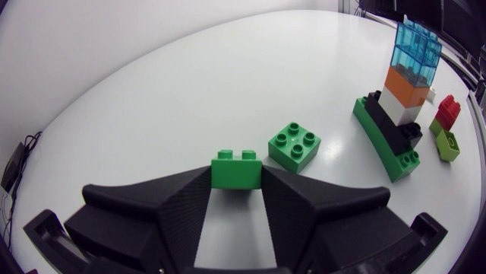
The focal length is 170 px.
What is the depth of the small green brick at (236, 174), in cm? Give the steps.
Actual size ≈ 2.0 cm
Edges: (236, 157), (236, 189)
Size in pixels = 189 − 157 = 32 px
Distance = focal length × actual size / size in pixels = 170 × 2.0 / 32 = 10.6 cm
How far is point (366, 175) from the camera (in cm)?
11.1
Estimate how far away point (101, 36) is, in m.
0.373
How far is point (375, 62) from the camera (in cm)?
24.0
